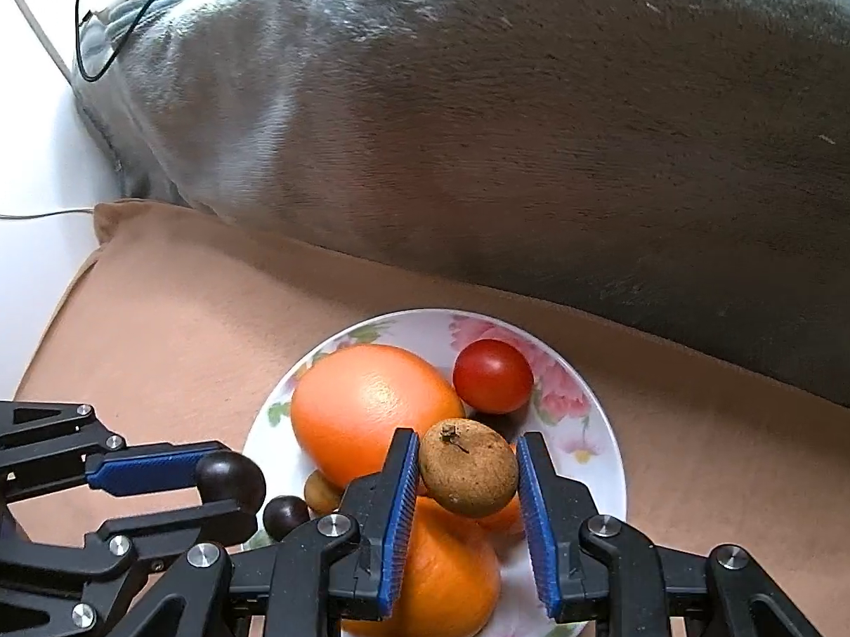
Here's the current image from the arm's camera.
[request] Which way should a virtual pan shift the view, right or left, so that the tan cushion seen at [188, 313] drifts toward the edge?
[reply] right
[request] Counting sideways only, which of the small orange fruit seen at [360, 392] or the red tomato seen at [493, 376] sits farther from the left side of the frame?
[reply] the red tomato
[request] If the small orange fruit seen at [360, 392] and the red tomato seen at [493, 376] are sorted by x with reverse=True, which ends up last, the small orange fruit seen at [360, 392] or the red tomato seen at [493, 376]?
[reply] the small orange fruit
[request] First claim: the small orange fruit seen at [360, 392] is not nearer the camera than the brown rough-skinned fruit seen at [469, 468]. Second claim: the brown rough-skinned fruit seen at [469, 468] is not nearer the camera than the small orange fruit seen at [360, 392]. Which is mistaken, the second claim or the first claim?
[reply] the second claim
